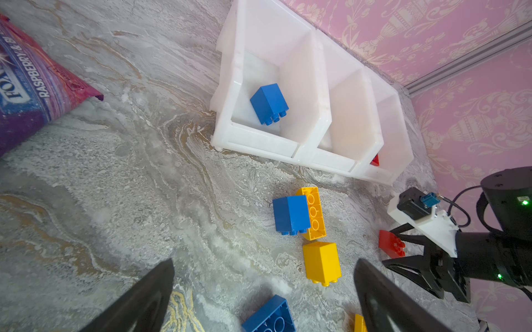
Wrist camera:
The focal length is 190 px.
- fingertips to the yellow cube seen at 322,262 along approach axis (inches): 3.5
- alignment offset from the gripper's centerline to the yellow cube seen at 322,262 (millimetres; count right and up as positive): 72, -118
